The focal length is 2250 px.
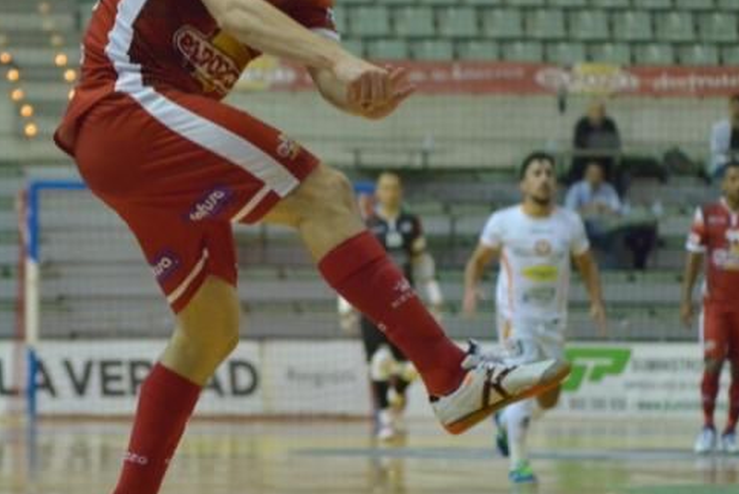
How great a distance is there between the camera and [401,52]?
26.4 meters

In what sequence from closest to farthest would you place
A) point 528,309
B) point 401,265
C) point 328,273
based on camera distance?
point 328,273, point 528,309, point 401,265

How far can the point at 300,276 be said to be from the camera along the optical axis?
2443 centimetres

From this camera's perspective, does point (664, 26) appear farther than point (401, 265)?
Yes

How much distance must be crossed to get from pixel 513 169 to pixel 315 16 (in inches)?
791

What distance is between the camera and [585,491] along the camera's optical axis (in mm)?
12602

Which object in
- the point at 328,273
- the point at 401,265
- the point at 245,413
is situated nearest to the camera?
the point at 328,273

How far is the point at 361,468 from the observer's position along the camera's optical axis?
14433 mm

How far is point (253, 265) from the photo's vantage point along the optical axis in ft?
80.8

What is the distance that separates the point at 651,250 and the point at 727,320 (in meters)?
7.86

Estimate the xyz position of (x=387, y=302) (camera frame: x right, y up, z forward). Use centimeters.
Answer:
(5, -14, 567)

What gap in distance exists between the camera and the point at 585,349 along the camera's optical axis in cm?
2262

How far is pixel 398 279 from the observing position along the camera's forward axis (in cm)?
575

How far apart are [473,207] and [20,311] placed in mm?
5350

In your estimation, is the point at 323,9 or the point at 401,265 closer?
the point at 323,9

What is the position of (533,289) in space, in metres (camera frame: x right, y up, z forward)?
(1.04, -0.27, 14.32)

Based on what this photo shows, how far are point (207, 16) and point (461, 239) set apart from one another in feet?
63.8

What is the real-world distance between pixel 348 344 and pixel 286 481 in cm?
930

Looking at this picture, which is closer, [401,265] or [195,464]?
[195,464]

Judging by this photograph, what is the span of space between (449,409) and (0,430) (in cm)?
1386

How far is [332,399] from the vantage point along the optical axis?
2219 cm

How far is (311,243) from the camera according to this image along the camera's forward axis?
18.8 ft

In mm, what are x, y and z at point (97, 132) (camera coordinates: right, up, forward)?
(-692, 292, 5687)
